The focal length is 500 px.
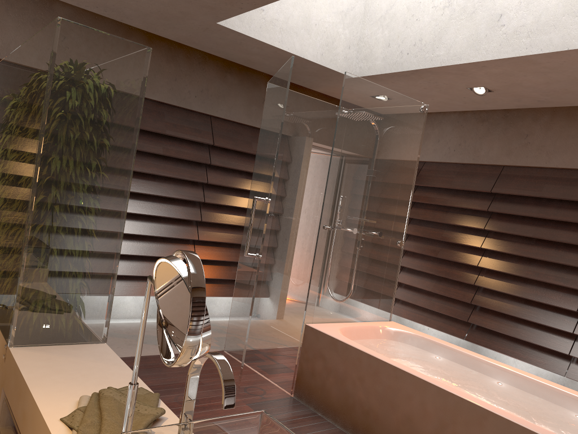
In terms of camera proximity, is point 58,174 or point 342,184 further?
point 342,184

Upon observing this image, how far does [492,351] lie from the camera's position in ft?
16.4

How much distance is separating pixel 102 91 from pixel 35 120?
27 cm

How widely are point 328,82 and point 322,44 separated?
0.62 metres

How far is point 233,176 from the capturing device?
16.9 feet

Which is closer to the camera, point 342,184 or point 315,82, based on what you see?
point 342,184

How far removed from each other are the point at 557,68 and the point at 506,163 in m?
1.65

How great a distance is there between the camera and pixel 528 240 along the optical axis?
4751mm

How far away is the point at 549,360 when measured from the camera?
444 cm

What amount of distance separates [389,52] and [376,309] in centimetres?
216

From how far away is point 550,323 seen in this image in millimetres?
4443

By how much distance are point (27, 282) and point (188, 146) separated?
3137 millimetres

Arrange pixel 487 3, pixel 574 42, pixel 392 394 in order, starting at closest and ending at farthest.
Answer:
pixel 392 394 < pixel 574 42 < pixel 487 3

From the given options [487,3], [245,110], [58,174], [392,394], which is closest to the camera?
[58,174]

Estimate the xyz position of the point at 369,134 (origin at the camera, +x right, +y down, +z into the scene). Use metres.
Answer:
(0.57, -0.58, 3.52)

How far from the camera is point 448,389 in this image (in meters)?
2.49

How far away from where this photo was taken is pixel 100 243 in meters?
1.97

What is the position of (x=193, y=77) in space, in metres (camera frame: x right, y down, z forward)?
(-0.91, -1.33, 4.77)

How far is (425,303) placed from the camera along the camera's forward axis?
18.0ft

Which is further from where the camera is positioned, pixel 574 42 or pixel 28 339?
pixel 574 42

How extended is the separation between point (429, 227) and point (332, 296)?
2499 mm

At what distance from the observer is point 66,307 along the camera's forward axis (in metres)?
1.92

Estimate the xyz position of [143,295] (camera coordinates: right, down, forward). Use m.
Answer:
(-1.35, 0.73, 4.66)
